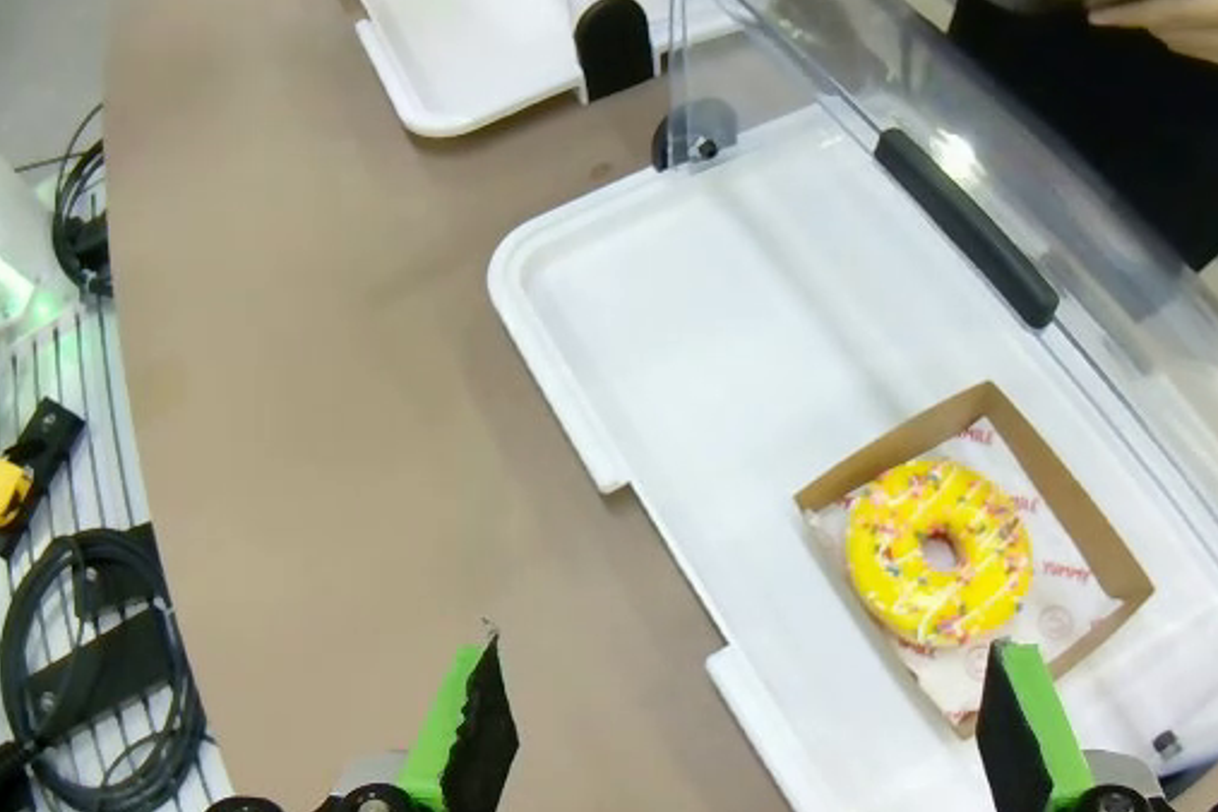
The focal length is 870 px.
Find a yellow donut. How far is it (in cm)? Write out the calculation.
Position in the image: (921, 500)
Opposite edges: (898, 466), (975, 634)
Span in pixels = sqrt((975 - 898)**2 + (634 - 466)**2) = 185 px
True span ~ 9.0 cm
Distance from the camera = focal length * true span / span in pixels = 870 * 9.0 / 185 = 42.3 cm
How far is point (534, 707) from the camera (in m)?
0.403
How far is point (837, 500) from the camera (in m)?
0.440
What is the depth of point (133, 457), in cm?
62.2
